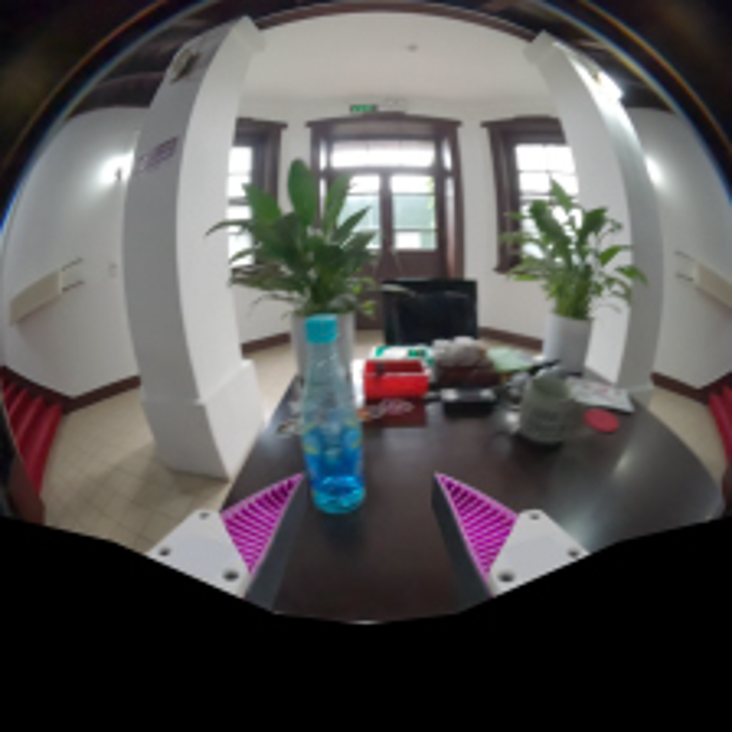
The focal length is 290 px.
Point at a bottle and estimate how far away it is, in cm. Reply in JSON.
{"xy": [331, 419], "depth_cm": 27.8}
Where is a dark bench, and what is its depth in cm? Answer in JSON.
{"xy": [393, 524], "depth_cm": 31.3}
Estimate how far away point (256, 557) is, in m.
0.072
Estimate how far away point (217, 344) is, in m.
1.323
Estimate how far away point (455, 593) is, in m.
0.210
